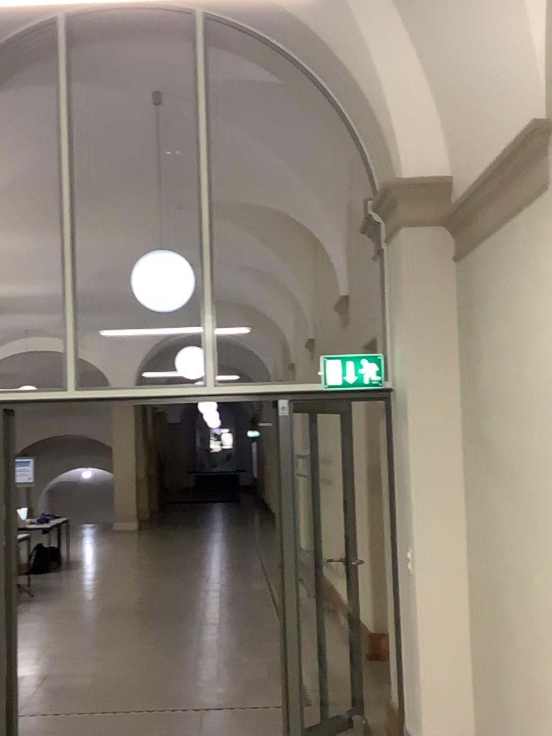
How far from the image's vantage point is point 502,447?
14.8 feet

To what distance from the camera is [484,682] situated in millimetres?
4941

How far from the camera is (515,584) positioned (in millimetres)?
4317

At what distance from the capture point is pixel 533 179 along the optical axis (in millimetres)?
4004

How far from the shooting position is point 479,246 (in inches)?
193

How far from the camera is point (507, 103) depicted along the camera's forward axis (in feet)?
13.7
